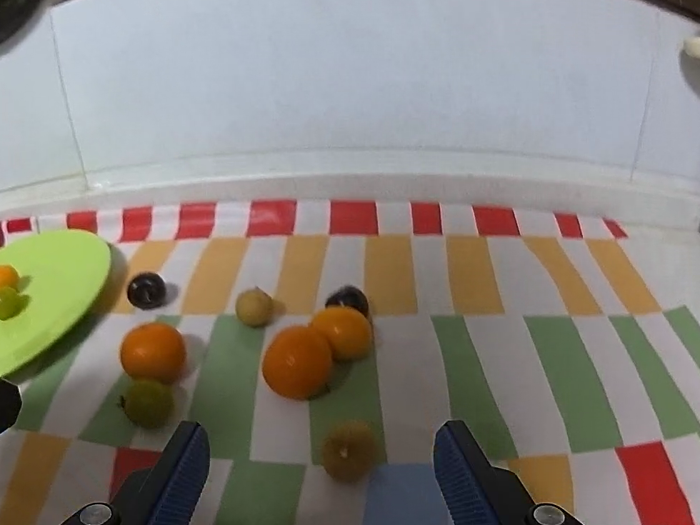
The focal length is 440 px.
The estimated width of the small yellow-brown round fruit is 3 cm.
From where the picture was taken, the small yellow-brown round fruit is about 19 cm away.
